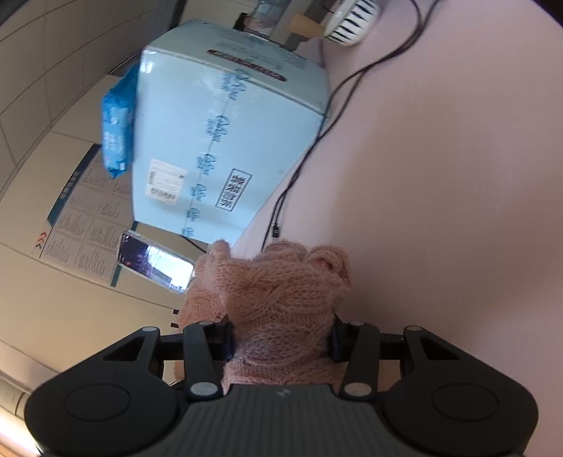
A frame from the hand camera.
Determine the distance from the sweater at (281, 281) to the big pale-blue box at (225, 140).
They're about 334 mm apart.

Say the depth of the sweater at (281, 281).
Looks like 111 mm.

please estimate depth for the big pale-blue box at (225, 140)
It's roughly 376 mm from the lens.

